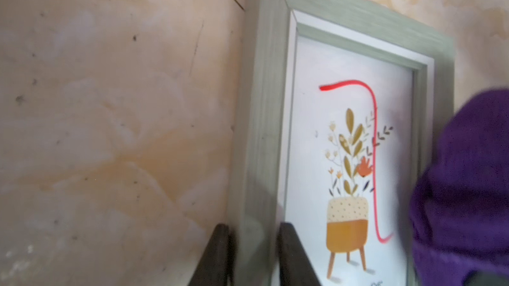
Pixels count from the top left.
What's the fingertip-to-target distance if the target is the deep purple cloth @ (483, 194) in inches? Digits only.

4.6

